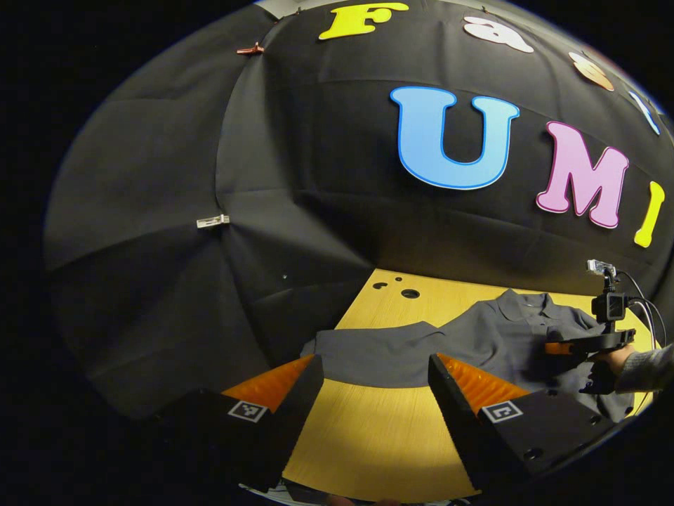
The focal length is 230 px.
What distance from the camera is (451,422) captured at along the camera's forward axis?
7.4 centimetres

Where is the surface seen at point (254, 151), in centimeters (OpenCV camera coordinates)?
(-25.8, -33.7, 57.7)

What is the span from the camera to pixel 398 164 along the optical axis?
20.94 inches

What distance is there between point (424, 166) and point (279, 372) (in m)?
0.57

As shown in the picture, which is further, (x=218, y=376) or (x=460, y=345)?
(x=218, y=376)

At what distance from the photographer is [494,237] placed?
526mm

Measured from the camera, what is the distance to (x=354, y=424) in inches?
9.73

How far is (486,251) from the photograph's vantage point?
561 mm

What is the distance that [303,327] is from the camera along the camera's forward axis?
74.0 centimetres

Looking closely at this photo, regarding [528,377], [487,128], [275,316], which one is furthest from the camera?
[275,316]

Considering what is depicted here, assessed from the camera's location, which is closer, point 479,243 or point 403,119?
point 403,119

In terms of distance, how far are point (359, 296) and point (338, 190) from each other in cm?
35.3

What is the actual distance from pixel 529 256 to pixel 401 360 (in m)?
0.53

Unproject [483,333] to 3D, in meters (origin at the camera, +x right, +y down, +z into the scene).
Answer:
(0.338, 0.219, 0.417)

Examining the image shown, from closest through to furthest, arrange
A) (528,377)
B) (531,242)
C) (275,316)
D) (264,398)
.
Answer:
(264,398) < (528,377) < (531,242) < (275,316)

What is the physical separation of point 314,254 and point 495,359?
0.61 meters

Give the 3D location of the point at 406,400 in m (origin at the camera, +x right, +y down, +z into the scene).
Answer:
(0.101, 0.274, 0.279)

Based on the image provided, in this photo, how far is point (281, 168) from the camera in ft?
2.10

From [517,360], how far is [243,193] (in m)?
0.85

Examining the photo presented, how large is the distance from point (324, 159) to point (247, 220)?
0.981 feet

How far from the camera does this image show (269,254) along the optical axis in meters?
0.67

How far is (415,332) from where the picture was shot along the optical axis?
0.44 meters

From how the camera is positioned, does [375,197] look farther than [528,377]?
Yes
